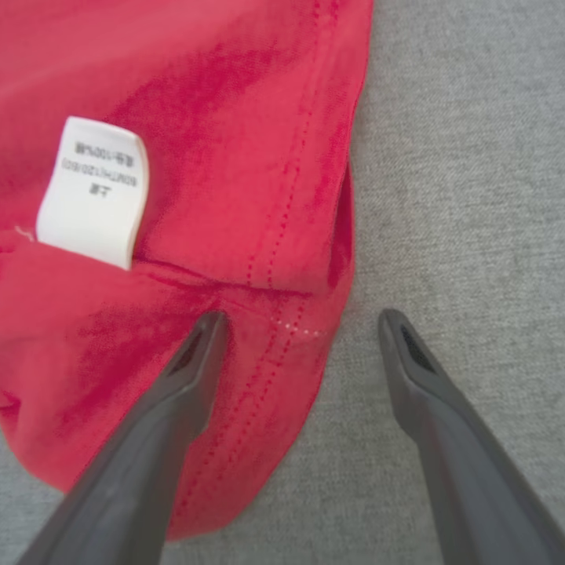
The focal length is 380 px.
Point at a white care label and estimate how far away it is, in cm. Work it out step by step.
Position in the image: (89, 216)
Opposite edges: (80, 253), (118, 127)
Size in pixels = sqrt((118 - 80)**2 + (253 - 127)**2) = 132 px
Actual size ~ 3.2 cm
Depth = focal length * actual size / size in pixels = 380 * 3.2 / 132 = 9.2 cm
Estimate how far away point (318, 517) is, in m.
0.095
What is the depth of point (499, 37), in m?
0.125
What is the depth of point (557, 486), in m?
0.089
